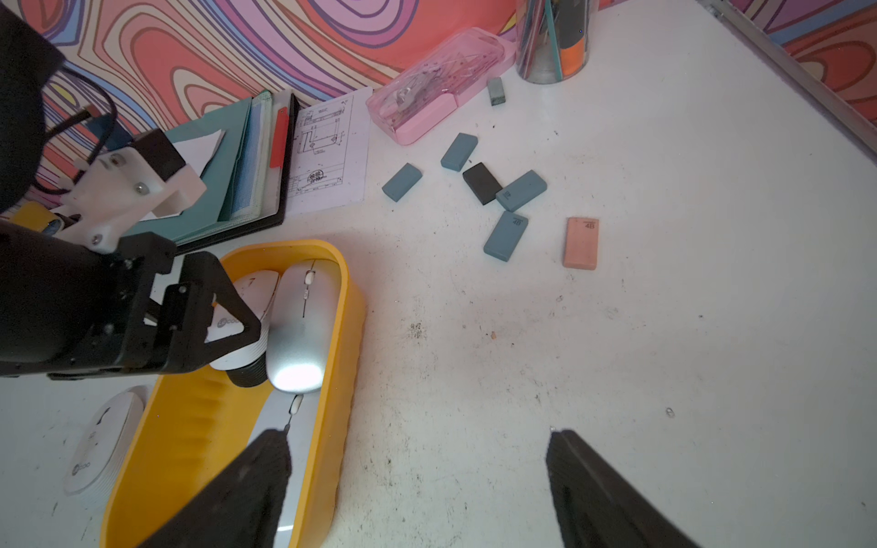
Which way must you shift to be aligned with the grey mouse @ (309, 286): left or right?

Left

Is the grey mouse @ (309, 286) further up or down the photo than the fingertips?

Up

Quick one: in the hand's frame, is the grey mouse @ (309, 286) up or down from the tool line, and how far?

4.2 centimeters down

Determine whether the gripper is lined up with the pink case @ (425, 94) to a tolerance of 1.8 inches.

No

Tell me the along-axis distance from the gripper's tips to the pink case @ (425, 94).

41.1 centimeters

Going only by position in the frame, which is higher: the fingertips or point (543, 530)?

The fingertips

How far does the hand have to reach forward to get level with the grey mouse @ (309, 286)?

17.3 centimeters

